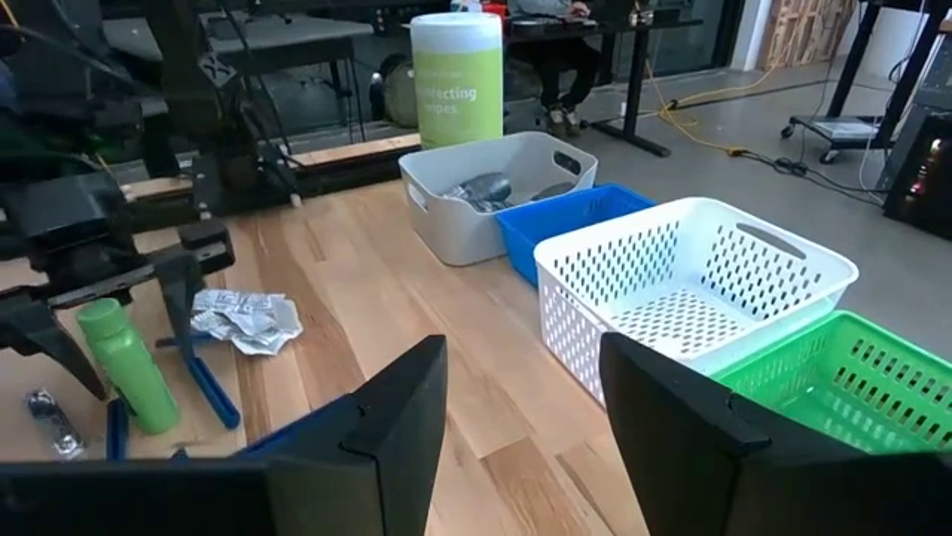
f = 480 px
If I wanted my jaws lined up with the bottle near 113,340, how far would I slide sideways? I need it in centimetres.
Answer: left by 24.1 centimeters
What distance separates the bottle near 113,340 from the camera? I need it in centimetres.
Answer: 29.5 centimeters
In the direction the gripper is pointing, how far off is the white perforated basket near 686,276? I need it in centimetres.
Answer: 33.1 centimeters
To grab the white perforated basket near 686,276, do I steer left or right?
Answer: right
